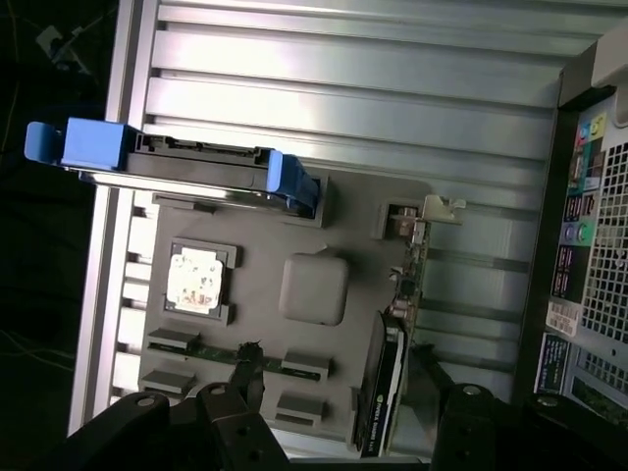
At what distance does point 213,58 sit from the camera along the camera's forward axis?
1.053 feet

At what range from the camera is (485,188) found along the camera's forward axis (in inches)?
11.62

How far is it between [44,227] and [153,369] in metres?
1.164

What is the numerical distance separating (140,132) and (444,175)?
0.220 meters

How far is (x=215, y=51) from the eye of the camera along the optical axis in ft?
1.052

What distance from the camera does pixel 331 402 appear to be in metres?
0.307

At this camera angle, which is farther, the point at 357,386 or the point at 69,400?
the point at 69,400

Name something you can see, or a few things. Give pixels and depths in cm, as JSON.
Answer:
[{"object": "graphics card", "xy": [382, 382], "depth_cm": 22.8}]

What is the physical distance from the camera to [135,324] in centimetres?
33.3

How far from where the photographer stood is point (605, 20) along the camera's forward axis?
11.08 inches

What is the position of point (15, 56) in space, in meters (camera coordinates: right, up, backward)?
(-0.960, 0.593, -1.233)

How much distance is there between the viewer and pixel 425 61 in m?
0.299

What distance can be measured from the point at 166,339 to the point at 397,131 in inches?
9.50

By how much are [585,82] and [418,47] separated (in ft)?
0.388

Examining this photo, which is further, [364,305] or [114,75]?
[114,75]

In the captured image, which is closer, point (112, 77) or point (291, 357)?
point (291, 357)

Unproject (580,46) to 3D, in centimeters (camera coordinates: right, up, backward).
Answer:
(19.9, 14.4, -28.4)

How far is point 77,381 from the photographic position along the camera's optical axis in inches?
13.37
